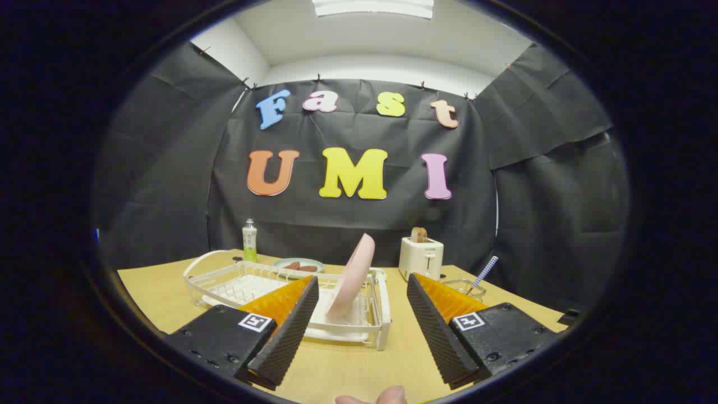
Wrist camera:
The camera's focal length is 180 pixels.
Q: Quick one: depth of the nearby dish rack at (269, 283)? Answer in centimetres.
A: Close to 42.5 centimetres.
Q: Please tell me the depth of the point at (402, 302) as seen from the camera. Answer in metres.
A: Somewhere near 0.404 metres.
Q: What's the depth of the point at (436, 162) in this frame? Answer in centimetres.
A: Its depth is about 97.8 centimetres.
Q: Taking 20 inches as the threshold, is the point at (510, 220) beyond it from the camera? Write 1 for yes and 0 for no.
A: 1
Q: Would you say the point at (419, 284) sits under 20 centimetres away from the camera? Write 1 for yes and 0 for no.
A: 1
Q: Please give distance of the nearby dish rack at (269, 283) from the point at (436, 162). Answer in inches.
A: Straight line: 41.2 inches.
